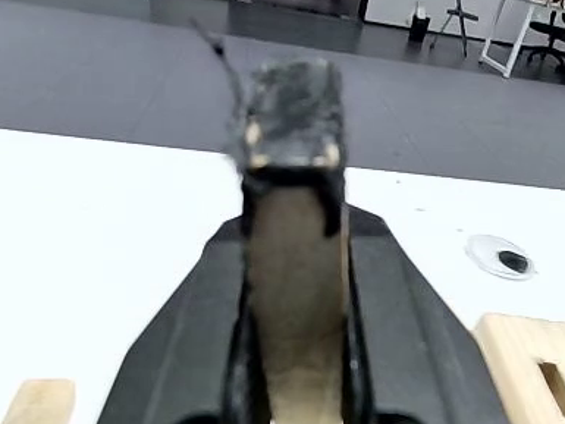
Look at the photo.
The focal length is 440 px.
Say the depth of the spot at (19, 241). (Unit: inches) 12.7 inches, roughly.
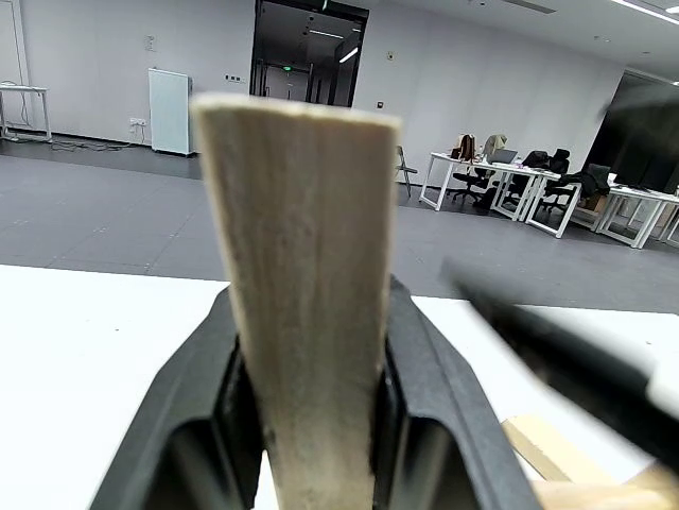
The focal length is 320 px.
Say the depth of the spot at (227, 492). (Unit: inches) 2.3 inches, roughly.
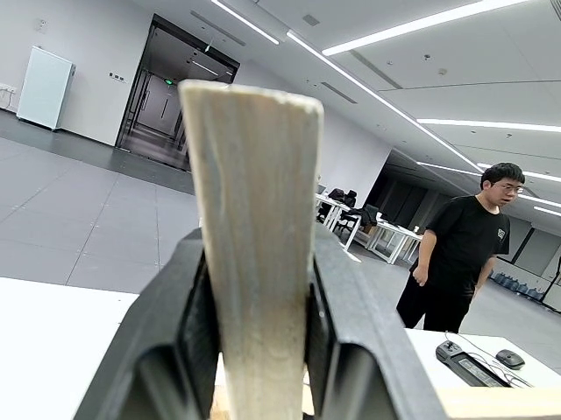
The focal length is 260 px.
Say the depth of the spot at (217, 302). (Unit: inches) 2.5 inches, roughly.
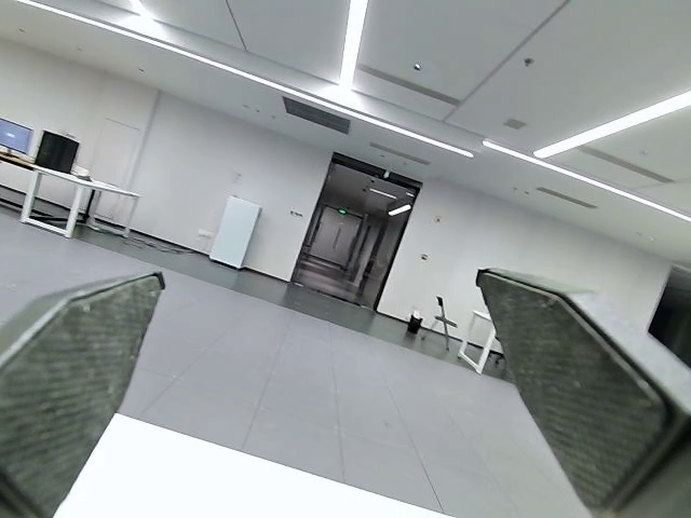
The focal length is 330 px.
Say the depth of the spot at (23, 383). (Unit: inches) 2.0 inches, roughly.
